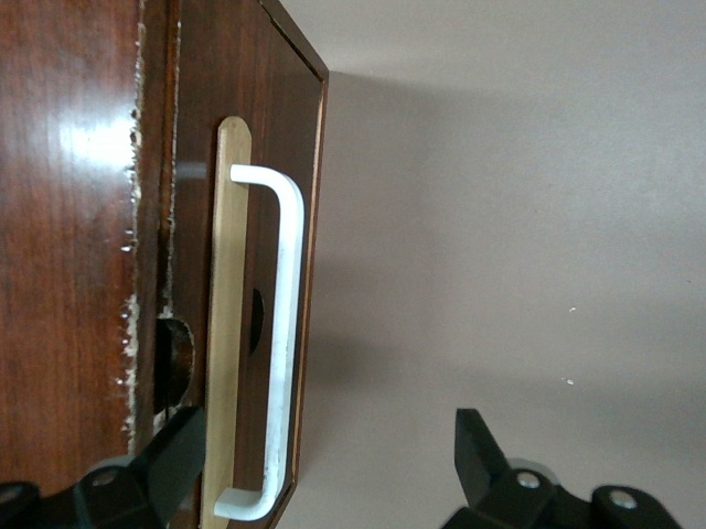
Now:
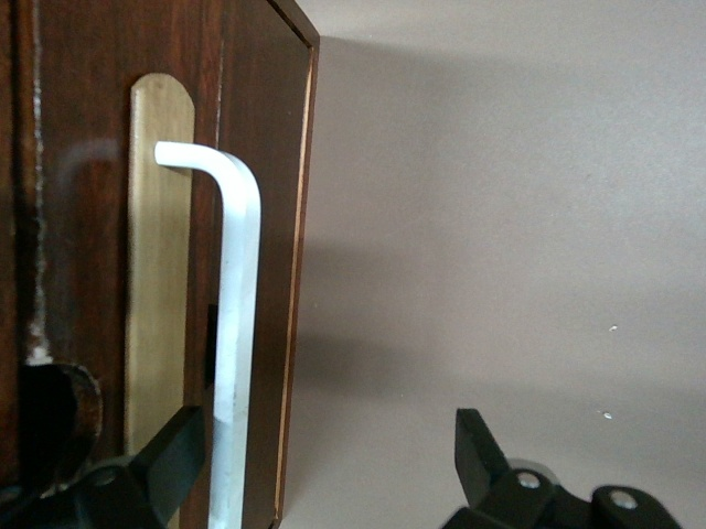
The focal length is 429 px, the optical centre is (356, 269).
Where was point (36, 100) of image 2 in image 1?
[174, 142]
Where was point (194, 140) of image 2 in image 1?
[251, 162]
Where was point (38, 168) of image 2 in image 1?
[172, 185]
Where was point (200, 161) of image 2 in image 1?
[261, 178]
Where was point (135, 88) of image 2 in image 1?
[220, 128]
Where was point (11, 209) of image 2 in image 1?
[158, 212]
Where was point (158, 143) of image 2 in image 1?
[232, 166]
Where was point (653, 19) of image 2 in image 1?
[595, 63]
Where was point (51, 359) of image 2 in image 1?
[171, 315]
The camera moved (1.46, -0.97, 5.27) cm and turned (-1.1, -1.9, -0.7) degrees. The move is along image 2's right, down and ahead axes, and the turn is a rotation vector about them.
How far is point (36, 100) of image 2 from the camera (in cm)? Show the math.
Match in image 1: (174, 142)
Lens distortion: small
With the camera's turn undone = (174, 142) rotated by (1.1, 1.9, 0.7) degrees = (191, 133)
Disparity in x = 191 − 36 = 155 px
Pixels from centre = 191 − 356 = -165 px
Depth = (focal length × move right − pixels from centre × move ahead) ÷ disparity = (429 × 1.46 − (-165) × 5.27) ÷ 155 = (626.34 − (-869.55)) ÷ 155 = 1495.89 ÷ 155 = 9.7 cm
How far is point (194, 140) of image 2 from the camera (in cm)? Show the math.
Match in image 1: (251, 162)
Lens distortion: small
With the camera's turn undone = (251, 162) rotated by (1.1, 1.9, 0.7) degrees = (267, 153)
Disparity in x = 267 − 194 = 73 px
Pixels from centre = 267 − 356 = -89 px
Depth = (focal length × move right − pixels from centre × move ahead) ÷ disparity = (429 × 1.46 − (-89) × 5.27) ÷ 73 = (626.34 − (-469.03)) ÷ 73 = 1095.37 ÷ 73 = 15.0 cm
